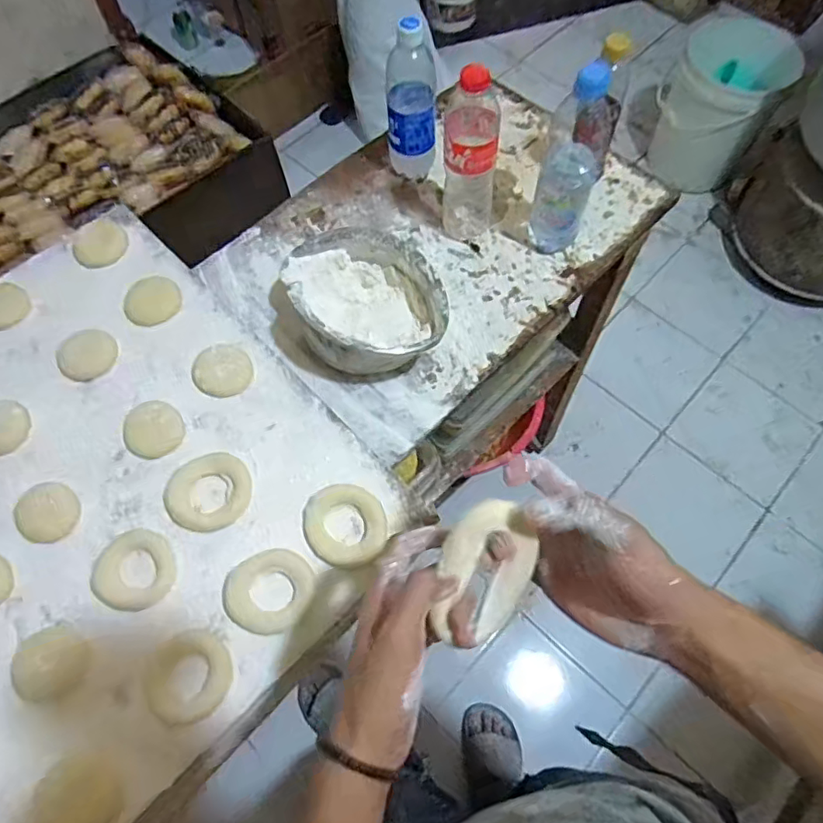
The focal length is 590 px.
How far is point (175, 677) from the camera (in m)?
0.515
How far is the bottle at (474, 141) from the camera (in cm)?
72.0
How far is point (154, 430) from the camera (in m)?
0.588
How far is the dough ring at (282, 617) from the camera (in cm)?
54.0
